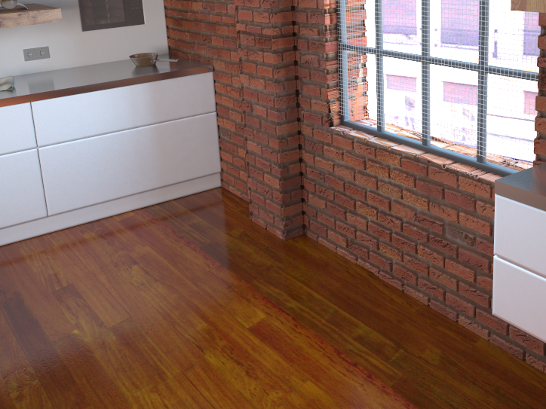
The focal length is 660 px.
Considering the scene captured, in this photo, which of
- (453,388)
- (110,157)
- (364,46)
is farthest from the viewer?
(110,157)

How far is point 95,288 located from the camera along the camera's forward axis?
3435 millimetres

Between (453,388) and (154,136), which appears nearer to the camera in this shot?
(453,388)

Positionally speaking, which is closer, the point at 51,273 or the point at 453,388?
the point at 453,388

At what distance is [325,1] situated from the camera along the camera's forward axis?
10.3 ft

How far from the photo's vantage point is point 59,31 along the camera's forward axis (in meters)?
4.43

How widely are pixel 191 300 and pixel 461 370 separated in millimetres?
1286

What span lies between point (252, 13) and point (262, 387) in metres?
1.91

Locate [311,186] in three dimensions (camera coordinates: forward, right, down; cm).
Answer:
(366, 21, -10)

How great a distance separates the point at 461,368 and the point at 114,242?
2.11 meters

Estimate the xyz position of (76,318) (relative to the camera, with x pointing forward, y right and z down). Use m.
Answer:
(3.18, -0.90, 0.52)

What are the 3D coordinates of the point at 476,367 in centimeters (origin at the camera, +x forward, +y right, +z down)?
(266, 79, 62)

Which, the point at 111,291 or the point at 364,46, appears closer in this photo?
the point at 364,46

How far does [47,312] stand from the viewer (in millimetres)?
3258

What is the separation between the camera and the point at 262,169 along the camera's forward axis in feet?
12.6

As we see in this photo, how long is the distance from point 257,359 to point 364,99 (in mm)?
1445

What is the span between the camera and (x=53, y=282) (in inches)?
139

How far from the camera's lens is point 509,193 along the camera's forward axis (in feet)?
6.73

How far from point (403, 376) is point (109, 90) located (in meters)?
2.44

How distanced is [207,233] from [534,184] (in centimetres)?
228

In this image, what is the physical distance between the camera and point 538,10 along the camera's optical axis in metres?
1.77

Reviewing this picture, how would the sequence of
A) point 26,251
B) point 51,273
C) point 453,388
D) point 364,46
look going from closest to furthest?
point 453,388 < point 364,46 < point 51,273 < point 26,251

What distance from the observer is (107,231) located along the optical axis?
4077mm
